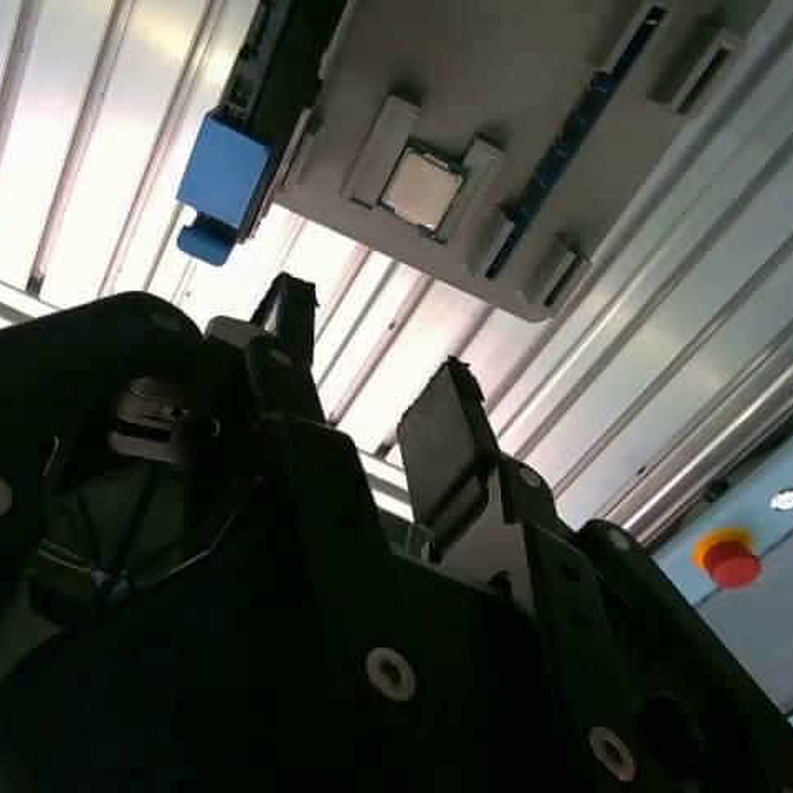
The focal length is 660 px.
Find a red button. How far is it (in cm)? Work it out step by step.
Location: (731, 565)
Endpoints: (712, 546), (749, 583)
Span in the image = sqrt((749 - 712)**2 + (583 - 546)**2) = 52 px
True span ~ 3.1 cm
Distance from the camera = focal length * true span / span in the image = 660 * 3.1 / 52 = 39.3 cm
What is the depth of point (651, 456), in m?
0.430
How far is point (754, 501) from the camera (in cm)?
39.5
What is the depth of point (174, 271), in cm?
37.9
